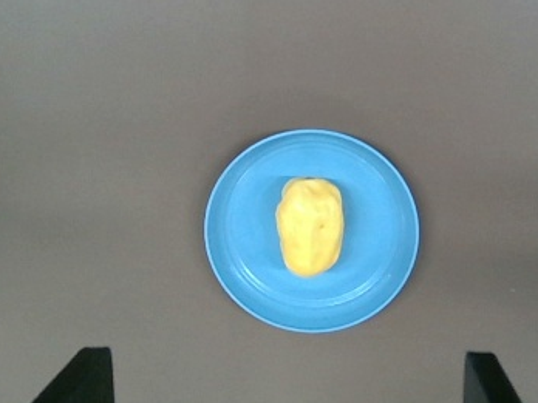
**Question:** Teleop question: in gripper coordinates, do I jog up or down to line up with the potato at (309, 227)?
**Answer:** down

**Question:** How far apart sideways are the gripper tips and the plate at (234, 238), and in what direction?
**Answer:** left: 8.0 cm

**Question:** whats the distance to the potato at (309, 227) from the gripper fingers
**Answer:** 35.3 cm

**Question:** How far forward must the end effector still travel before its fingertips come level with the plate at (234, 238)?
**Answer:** 40.1 cm

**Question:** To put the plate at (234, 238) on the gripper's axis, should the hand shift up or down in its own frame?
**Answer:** down

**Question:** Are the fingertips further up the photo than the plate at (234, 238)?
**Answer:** no

